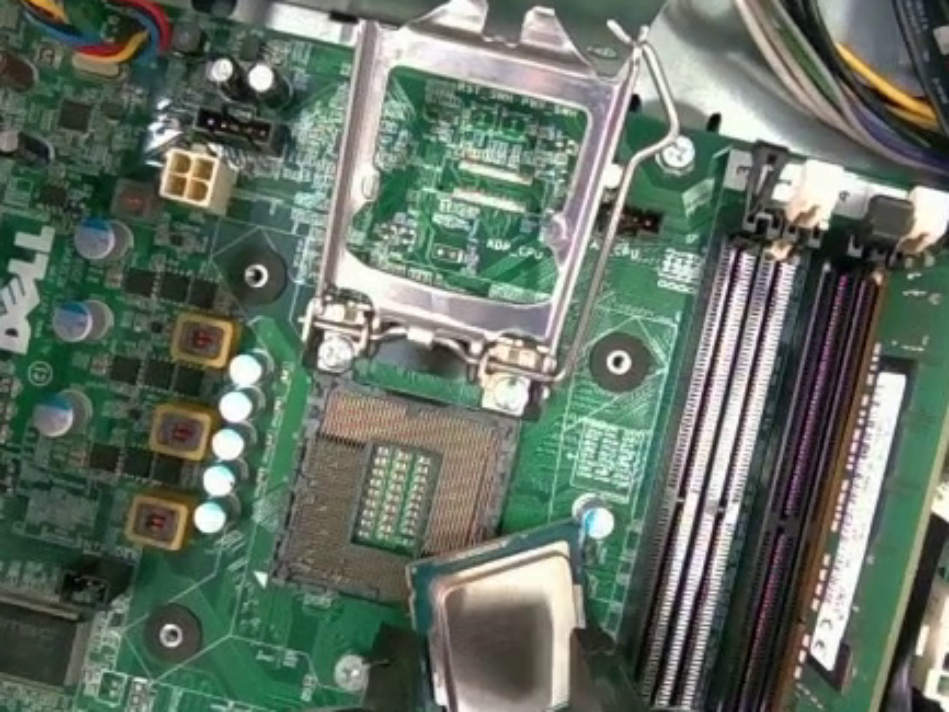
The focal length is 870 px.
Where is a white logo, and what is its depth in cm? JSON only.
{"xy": [23, 292], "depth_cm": 17.8}
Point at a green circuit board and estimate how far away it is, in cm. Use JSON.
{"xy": [18, 502], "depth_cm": 17.7}
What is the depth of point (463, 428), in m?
0.17
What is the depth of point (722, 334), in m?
0.17
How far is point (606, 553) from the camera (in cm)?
17.7
